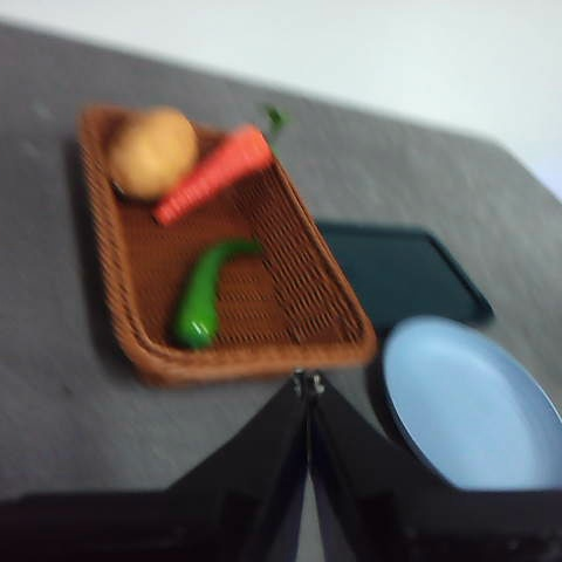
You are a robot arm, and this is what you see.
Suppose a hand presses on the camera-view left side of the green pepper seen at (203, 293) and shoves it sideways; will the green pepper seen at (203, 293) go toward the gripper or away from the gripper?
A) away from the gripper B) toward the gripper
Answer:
B
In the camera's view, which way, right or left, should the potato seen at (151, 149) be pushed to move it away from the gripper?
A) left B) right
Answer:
A
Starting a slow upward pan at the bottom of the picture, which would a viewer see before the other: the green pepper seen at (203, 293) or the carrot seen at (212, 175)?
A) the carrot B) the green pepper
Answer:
B
